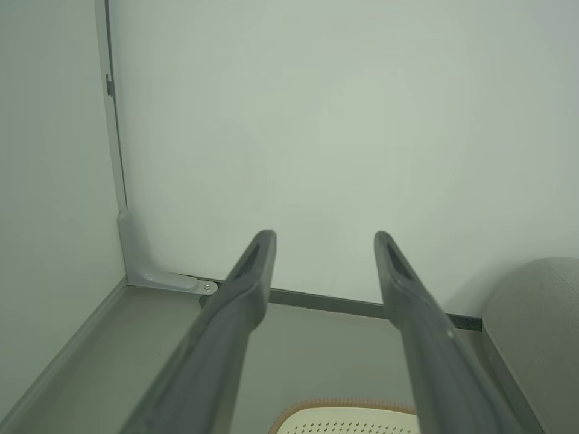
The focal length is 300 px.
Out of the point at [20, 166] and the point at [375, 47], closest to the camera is the point at [20, 166].
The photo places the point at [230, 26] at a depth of 52.3 cm.
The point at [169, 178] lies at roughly 66.8 cm from the camera.
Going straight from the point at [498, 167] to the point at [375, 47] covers 35.8 cm.
